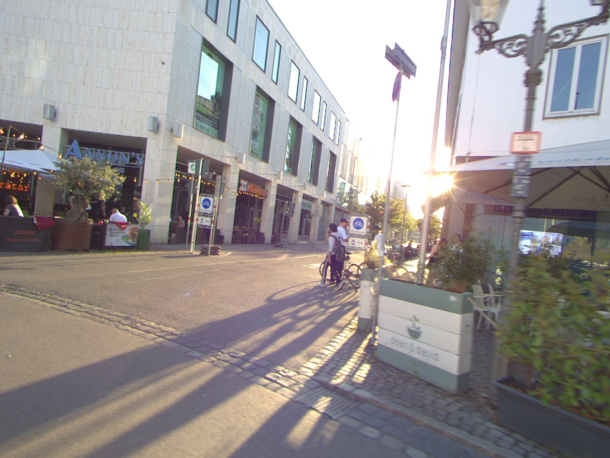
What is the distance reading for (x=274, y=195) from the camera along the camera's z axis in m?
26.5

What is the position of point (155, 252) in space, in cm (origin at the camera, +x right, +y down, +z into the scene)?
(-526, 81, 1364)

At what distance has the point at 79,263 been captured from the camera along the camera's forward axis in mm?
9477

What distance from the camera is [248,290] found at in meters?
8.40

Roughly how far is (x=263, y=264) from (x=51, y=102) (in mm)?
11194

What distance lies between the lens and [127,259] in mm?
11227

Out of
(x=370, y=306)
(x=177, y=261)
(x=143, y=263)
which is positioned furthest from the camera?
(x=177, y=261)

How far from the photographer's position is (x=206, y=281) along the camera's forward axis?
351 inches

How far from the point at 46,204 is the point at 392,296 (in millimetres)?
16935

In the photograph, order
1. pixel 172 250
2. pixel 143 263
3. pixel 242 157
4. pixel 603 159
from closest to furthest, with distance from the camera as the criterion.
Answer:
pixel 603 159
pixel 143 263
pixel 172 250
pixel 242 157

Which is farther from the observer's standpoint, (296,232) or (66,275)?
(296,232)

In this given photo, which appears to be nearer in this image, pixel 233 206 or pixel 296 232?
pixel 233 206

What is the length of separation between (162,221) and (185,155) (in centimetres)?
455

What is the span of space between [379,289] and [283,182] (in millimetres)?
23001

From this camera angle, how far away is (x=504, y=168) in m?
4.86

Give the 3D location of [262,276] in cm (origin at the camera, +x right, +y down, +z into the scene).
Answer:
(-120, 130, 1074)

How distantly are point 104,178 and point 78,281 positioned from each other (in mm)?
5259

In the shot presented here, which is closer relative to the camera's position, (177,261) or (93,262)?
(93,262)

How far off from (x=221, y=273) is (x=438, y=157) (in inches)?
271

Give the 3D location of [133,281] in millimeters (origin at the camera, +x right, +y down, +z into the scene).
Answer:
(-3555, 1045, 8035)

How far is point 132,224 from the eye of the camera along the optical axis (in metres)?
13.1

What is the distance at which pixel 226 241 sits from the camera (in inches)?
838

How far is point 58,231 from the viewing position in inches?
443
